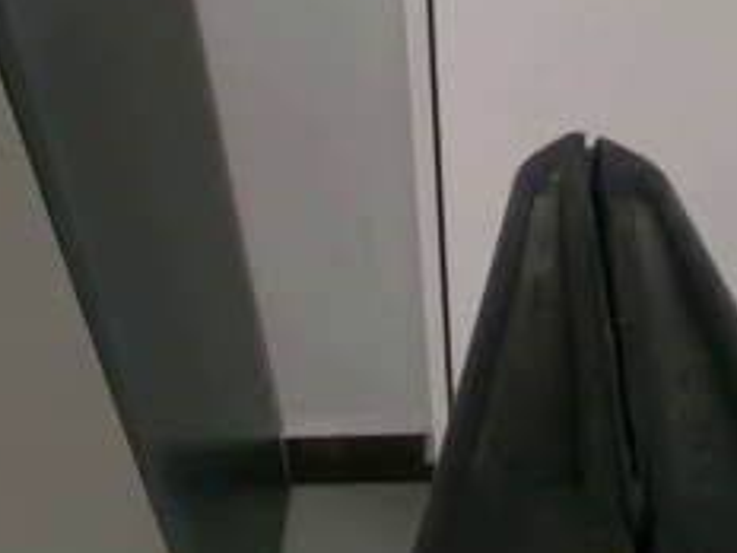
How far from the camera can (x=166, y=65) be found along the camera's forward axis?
0.676 m

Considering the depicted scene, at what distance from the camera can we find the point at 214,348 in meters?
0.802

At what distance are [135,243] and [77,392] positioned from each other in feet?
0.287

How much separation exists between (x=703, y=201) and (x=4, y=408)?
15.78 inches

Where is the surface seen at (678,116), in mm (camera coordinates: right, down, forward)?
(139, -72, 465)

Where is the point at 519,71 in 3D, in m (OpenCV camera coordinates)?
(0.065, -0.089, 0.455)

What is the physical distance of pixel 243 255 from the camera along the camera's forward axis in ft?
2.928

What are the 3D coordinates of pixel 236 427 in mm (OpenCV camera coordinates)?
(-102, 118, 873)

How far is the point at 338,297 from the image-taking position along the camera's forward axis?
0.931 metres

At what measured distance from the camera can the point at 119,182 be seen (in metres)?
0.596

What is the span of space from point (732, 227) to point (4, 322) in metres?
0.375

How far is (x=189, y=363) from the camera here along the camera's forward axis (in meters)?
0.733

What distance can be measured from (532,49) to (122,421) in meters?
0.330

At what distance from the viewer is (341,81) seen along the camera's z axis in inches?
30.70

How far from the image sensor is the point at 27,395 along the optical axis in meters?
0.622

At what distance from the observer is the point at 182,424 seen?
2.351 ft
